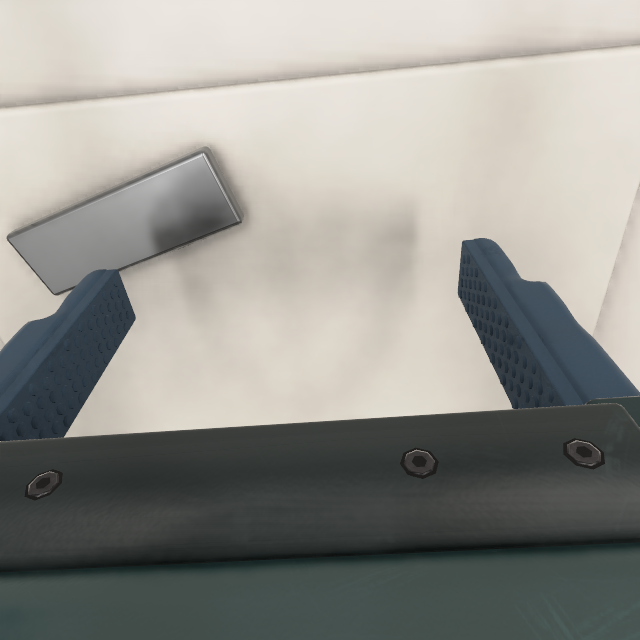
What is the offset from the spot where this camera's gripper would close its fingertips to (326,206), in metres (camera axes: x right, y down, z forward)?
(0.012, -0.031, 0.027)

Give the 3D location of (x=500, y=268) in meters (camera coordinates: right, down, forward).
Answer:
(0.049, -0.014, 0.125)

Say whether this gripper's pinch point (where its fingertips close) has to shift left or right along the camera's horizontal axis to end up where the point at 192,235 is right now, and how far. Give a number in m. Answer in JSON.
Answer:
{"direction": "left", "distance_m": 0.040}

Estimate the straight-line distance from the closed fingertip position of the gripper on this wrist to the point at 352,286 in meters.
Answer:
0.052

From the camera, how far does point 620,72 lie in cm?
15.2

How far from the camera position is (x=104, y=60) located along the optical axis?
0.517 feet

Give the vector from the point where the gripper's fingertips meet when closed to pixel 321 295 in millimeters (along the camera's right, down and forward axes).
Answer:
(11, 2, 49)

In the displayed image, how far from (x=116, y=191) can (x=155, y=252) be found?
26 mm

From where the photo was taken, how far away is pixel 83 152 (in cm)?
16.7

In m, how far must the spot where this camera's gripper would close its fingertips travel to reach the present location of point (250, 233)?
0.044

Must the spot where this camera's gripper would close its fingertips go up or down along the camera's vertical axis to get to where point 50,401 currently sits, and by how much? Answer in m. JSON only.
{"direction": "down", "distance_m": 0.033}

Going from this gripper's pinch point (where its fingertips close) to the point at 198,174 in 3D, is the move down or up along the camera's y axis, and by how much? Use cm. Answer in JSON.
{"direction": "up", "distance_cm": 3.9}

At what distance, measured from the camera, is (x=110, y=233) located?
0.177 meters

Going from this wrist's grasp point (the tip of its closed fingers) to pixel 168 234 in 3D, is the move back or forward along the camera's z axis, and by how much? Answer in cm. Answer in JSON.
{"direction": "forward", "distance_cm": 2.5}

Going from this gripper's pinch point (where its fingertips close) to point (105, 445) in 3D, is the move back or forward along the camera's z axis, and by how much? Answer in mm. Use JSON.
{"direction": "back", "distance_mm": 85}

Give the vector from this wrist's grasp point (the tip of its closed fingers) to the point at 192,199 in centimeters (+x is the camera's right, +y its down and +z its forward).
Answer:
(-3.7, -3.2, 1.7)

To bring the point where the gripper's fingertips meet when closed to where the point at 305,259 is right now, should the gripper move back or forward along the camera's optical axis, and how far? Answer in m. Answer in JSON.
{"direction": "forward", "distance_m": 0.039}

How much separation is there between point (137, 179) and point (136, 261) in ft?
0.110

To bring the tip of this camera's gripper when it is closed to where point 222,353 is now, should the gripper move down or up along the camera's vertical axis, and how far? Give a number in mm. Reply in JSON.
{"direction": "down", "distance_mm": 29}

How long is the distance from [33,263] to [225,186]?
0.283ft
